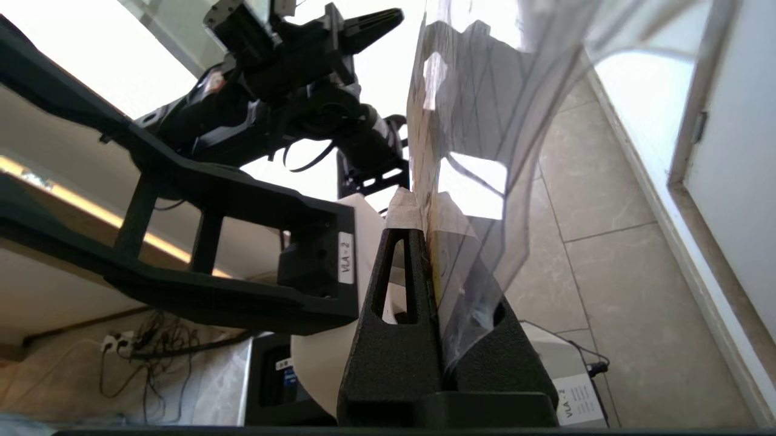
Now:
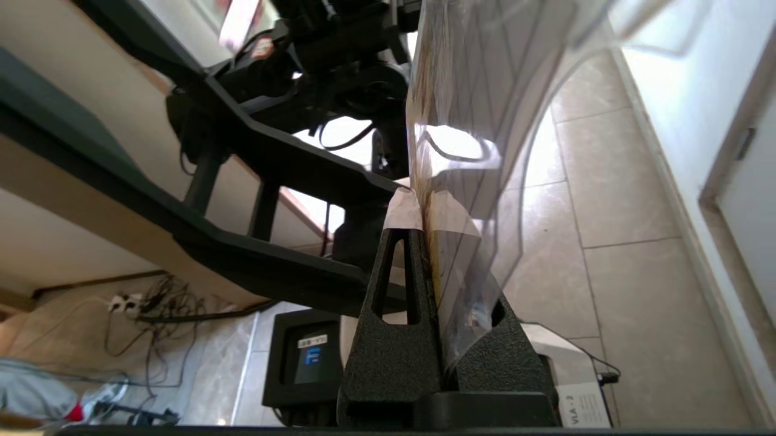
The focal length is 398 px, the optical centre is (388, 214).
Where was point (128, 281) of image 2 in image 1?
[119, 320]
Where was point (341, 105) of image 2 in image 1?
[298, 128]
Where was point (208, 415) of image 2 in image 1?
out of view
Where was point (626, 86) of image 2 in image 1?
[590, 80]
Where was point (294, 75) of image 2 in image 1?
[249, 104]
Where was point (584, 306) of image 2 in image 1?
[571, 299]
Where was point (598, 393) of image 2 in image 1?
[588, 384]
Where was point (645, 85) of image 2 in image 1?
[607, 77]
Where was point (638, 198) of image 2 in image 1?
[612, 187]
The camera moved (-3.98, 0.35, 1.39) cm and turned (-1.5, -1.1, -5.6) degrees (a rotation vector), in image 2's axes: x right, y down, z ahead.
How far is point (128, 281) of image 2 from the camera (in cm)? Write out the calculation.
In image 1: (119, 320)
Lens distortion: small
Corrected for the turn = (119, 320) rotated by (1.5, 1.1, 5.6) degrees = (123, 282)
Shift in x = 123 − 128 = -5 px, too small to triangulate
Depth by eye ≈ 228.9 cm
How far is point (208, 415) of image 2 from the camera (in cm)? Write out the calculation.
In image 1: out of view, so can't triangulate
Depth by eye ≈ 157.3 cm
